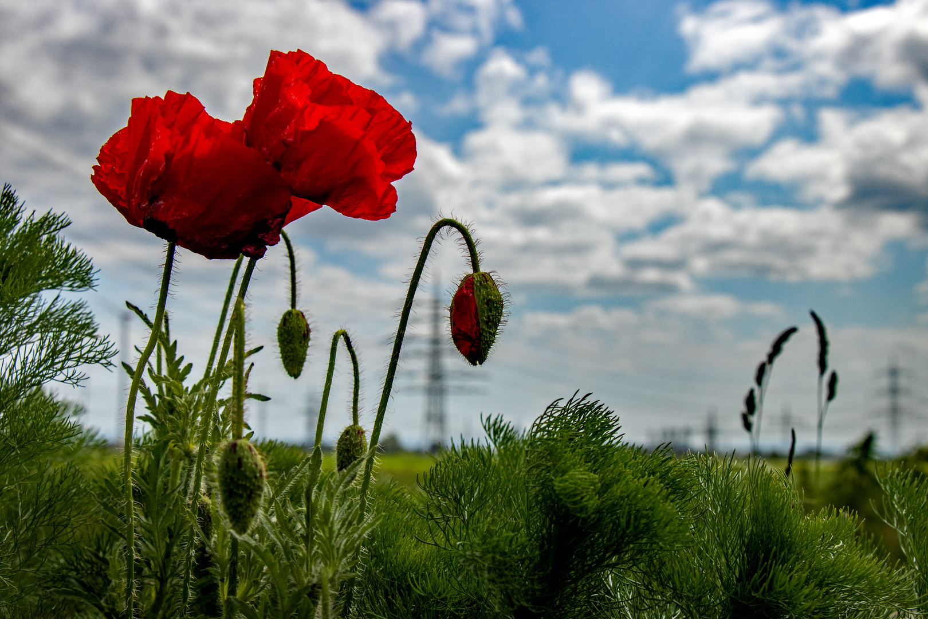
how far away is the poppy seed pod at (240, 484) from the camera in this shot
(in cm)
21.5 cm

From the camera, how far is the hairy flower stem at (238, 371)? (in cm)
21.9 cm

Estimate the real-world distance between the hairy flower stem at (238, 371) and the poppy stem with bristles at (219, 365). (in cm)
3.5 cm

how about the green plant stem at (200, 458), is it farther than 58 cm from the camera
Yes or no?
no

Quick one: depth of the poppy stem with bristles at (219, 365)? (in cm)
25.1 cm

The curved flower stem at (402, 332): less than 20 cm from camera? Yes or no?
no

